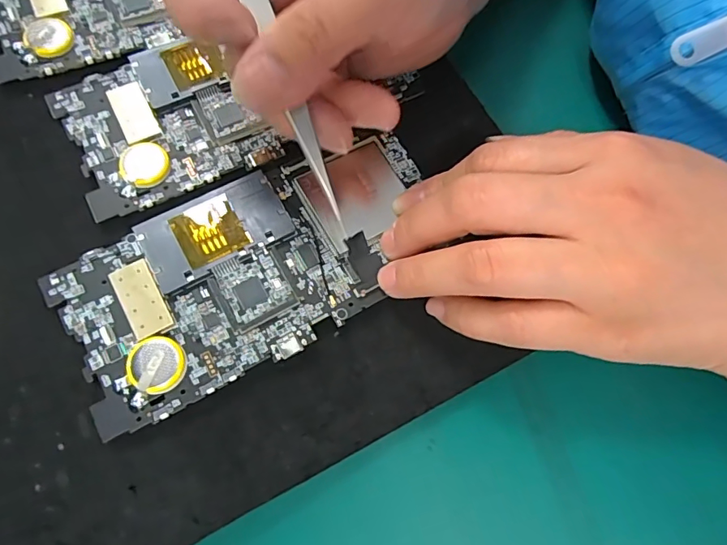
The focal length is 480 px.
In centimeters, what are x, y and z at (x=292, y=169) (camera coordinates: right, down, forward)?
(-3.1, -4.4, 20.8)

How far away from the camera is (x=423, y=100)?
0.226 metres

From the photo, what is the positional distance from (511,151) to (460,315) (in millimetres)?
60

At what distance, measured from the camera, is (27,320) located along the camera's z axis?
17.9cm

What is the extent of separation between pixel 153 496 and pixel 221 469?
0.079 feet

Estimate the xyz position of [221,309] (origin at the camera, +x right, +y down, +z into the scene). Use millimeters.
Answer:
(-55, 14, 186)

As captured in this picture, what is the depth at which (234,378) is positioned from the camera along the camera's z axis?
177 mm

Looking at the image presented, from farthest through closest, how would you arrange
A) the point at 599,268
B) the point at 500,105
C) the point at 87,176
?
the point at 500,105 → the point at 87,176 → the point at 599,268

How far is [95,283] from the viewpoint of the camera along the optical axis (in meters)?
0.185

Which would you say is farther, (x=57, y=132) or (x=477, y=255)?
(x=57, y=132)

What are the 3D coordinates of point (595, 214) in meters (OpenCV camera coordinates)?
(0.070, -0.017, 0.146)

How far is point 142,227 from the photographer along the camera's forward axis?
0.624 feet

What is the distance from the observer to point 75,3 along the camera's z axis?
223 millimetres

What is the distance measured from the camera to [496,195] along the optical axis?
0.505ft

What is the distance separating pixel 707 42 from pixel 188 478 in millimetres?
234

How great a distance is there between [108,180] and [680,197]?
20.9 centimetres

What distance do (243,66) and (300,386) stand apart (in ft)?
0.381

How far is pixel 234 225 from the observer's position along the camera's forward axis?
0.194 metres

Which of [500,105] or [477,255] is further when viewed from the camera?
[500,105]

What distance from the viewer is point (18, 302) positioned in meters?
0.181

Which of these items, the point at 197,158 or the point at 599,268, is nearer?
the point at 599,268

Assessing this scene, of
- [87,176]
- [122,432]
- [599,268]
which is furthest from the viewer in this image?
[87,176]

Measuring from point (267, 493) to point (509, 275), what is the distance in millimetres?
116
